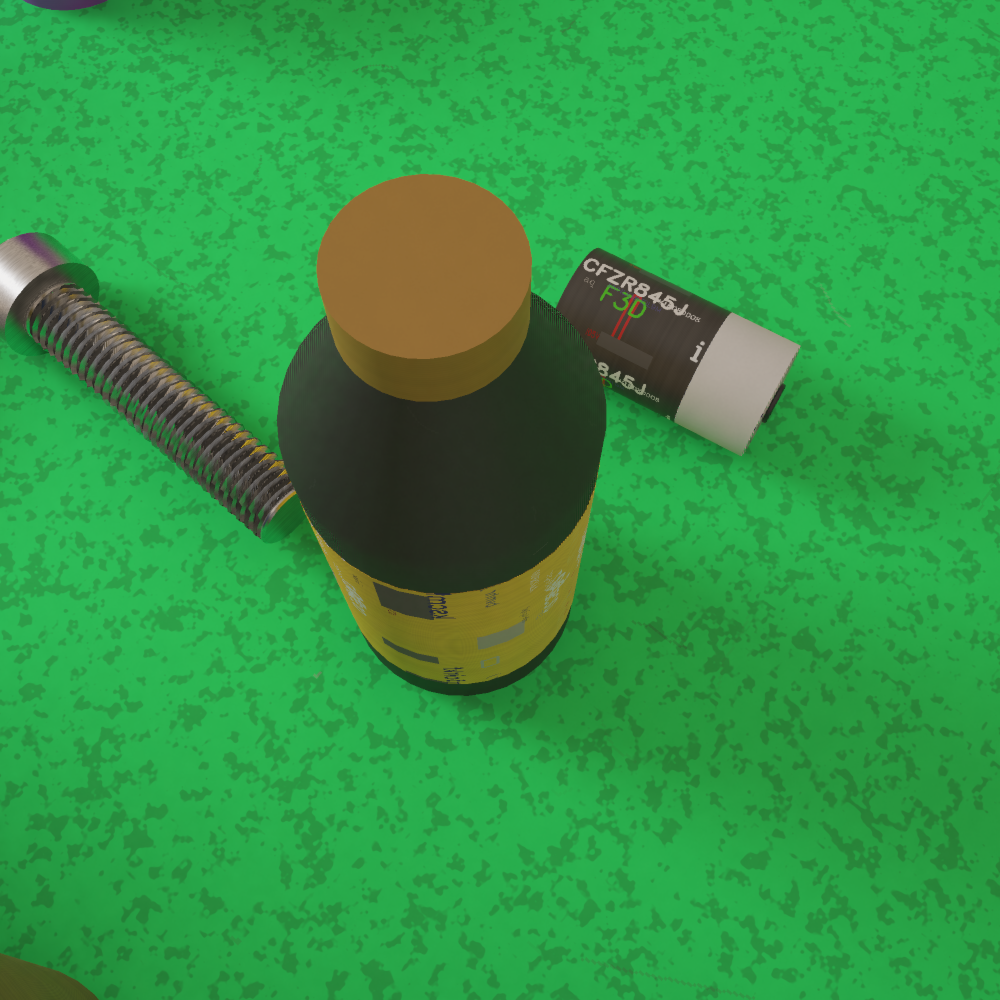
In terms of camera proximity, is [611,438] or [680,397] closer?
[680,397]

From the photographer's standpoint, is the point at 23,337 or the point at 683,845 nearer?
the point at 683,845

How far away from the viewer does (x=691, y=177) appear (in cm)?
35.0

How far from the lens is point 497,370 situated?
0.164 m

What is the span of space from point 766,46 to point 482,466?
0.252 m

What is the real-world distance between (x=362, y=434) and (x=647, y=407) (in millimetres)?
146

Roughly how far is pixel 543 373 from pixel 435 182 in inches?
1.37

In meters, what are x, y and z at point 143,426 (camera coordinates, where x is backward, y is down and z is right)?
(-0.298, -0.019, -0.093)

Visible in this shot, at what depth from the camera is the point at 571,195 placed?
348mm

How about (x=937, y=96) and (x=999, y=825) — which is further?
(x=937, y=96)

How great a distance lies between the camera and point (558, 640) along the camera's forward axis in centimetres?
29.7

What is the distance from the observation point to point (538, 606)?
0.237 meters

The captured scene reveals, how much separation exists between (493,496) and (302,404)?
0.036 m

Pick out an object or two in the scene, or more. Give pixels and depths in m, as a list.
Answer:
- battery (677, 350): 0.293 m

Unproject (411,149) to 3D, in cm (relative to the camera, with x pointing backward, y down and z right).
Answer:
(-35.4, -10.9, -2.8)

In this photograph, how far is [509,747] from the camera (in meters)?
0.288

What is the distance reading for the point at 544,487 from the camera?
0.189 m

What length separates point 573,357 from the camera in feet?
0.635
